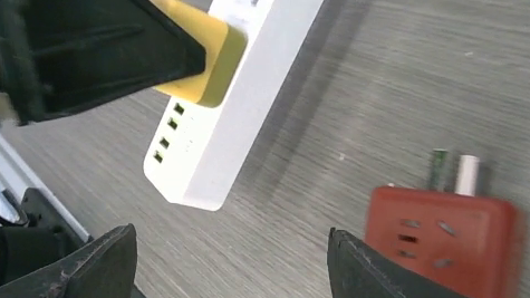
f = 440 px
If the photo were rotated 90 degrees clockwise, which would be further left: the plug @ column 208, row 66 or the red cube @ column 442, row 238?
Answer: the red cube
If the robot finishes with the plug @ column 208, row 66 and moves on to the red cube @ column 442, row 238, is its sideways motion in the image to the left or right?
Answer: right
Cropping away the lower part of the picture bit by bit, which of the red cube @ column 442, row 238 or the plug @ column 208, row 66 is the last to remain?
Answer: the plug
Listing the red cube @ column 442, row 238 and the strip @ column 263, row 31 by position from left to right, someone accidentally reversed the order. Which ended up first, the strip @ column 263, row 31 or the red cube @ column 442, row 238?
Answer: the red cube
